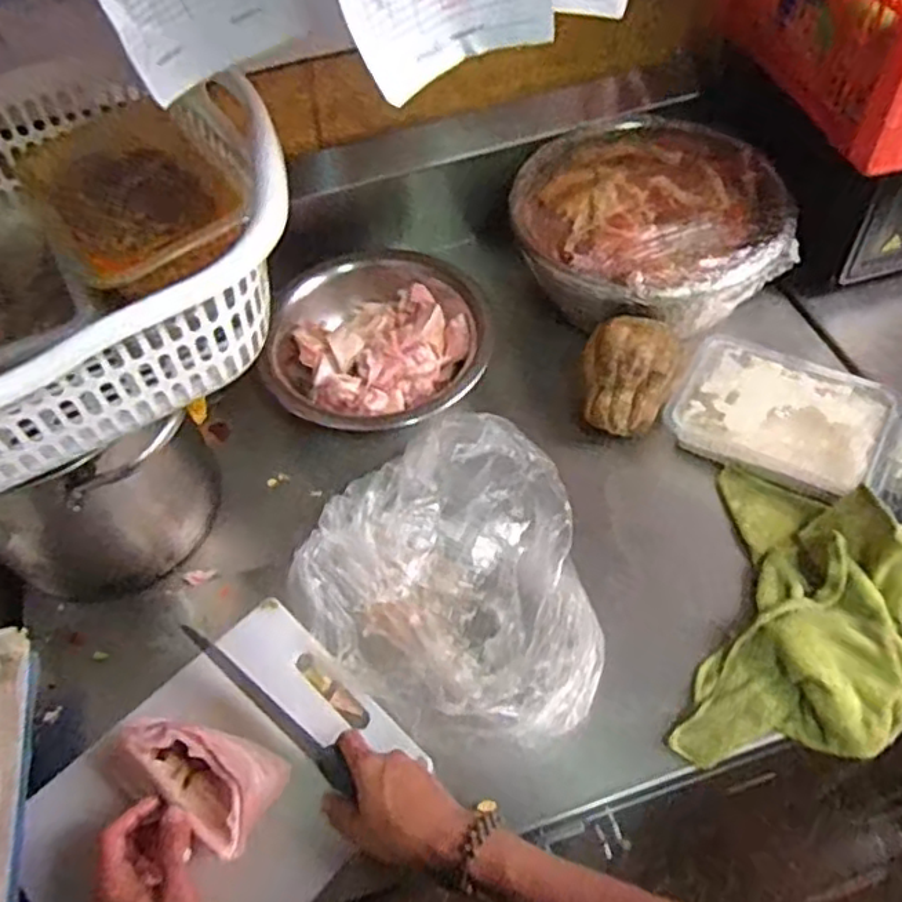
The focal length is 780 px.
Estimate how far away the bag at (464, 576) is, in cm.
68.5
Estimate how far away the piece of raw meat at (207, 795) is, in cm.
58.6
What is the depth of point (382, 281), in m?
0.804
